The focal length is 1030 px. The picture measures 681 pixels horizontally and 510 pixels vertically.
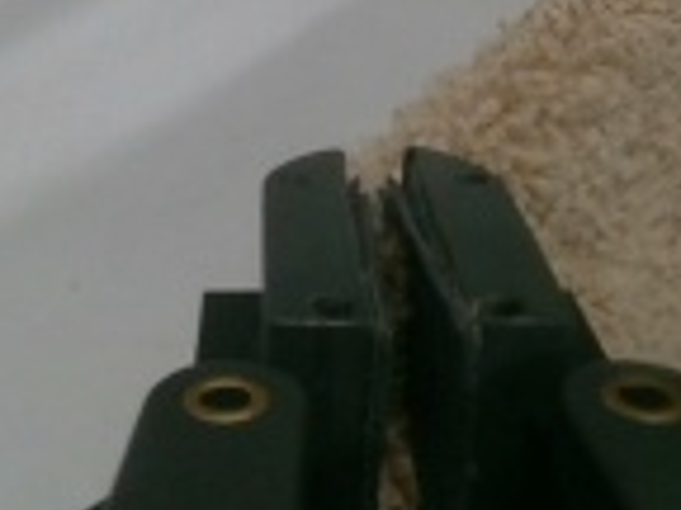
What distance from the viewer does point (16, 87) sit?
0.196 m

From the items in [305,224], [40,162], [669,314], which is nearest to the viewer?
[305,224]

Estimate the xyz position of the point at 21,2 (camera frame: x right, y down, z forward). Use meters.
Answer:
(-0.067, -0.053, 0.207)

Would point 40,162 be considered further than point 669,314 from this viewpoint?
Yes

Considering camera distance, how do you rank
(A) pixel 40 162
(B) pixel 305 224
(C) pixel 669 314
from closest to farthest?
(B) pixel 305 224, (C) pixel 669 314, (A) pixel 40 162

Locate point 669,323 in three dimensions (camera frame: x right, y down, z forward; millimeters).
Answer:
(46, 9, 151)

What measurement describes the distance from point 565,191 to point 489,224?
44mm

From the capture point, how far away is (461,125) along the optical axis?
0.128 metres

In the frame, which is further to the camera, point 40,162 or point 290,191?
point 40,162

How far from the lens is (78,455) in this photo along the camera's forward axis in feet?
0.536

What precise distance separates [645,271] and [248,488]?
0.097 metres

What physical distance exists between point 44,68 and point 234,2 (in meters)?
0.045

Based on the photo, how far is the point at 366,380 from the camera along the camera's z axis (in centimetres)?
8.1

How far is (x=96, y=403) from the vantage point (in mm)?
168

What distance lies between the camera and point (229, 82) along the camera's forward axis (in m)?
0.209

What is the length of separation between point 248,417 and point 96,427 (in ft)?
0.344

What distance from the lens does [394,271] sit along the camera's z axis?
0.097 metres

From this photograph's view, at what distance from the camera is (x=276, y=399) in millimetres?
71

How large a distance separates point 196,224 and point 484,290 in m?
0.116

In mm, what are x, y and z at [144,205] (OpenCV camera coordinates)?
(-37, -9, 189)

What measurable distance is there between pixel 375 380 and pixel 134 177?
0.398 ft

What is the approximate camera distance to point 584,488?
0.218 feet
